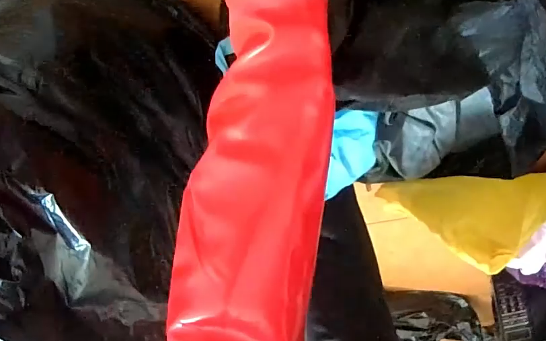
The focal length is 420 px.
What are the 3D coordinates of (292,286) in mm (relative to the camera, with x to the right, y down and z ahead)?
(11, 74, 257)

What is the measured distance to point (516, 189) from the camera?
2.041 ft

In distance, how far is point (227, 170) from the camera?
0.921 ft

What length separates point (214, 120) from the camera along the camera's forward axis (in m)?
0.305

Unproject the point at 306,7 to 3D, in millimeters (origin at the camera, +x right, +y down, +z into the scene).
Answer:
(20, -117, 281)

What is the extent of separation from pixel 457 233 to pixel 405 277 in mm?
566

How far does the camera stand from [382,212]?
89.1 centimetres

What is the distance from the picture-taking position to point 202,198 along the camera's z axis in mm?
281

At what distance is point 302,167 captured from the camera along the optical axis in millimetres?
266

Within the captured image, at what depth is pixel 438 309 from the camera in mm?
1173

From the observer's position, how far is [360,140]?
570mm

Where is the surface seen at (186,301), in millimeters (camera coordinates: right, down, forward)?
(-60, 85, 263)

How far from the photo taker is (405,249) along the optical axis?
1153 millimetres
